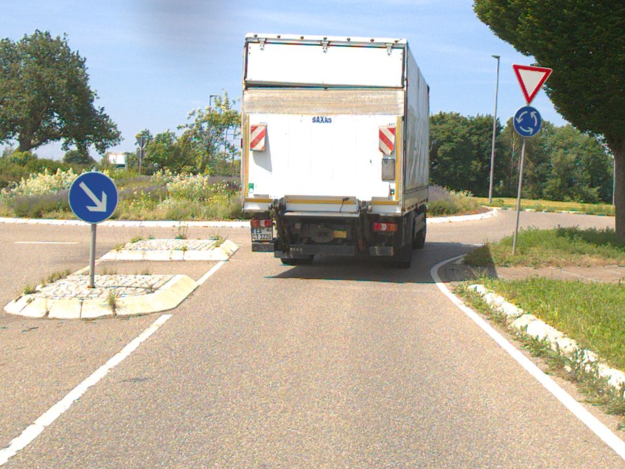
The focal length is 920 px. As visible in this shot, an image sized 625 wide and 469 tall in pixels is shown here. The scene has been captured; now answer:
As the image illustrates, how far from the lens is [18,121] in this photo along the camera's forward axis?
7854 cm

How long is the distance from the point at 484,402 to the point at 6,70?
77.7 meters

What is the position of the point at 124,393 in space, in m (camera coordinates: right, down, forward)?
(-1.36, 1.09, 6.84)

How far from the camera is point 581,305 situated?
10164 mm

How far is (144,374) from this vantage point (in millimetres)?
7422

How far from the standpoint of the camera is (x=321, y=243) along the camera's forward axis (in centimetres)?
1463

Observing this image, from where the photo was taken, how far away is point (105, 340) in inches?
355

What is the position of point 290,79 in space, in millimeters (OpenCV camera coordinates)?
(-335, -2257, 14053)

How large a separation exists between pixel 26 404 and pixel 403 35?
8.95m

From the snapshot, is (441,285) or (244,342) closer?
(244,342)

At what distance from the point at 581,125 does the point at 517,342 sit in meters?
12.2

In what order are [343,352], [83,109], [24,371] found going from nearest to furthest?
[24,371] < [343,352] < [83,109]

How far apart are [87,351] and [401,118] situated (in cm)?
693

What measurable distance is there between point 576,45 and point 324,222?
7.46m

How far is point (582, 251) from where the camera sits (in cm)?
1913

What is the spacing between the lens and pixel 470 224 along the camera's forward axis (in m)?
30.2

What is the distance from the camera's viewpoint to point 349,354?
8181mm

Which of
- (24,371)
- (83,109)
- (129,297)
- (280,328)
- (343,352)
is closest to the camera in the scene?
(24,371)

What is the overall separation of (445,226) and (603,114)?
10347 mm

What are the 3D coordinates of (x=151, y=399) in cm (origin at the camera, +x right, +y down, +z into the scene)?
(-112, 109, 655)

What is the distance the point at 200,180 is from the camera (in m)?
31.1

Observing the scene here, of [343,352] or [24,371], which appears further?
[343,352]

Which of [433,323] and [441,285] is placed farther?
[441,285]
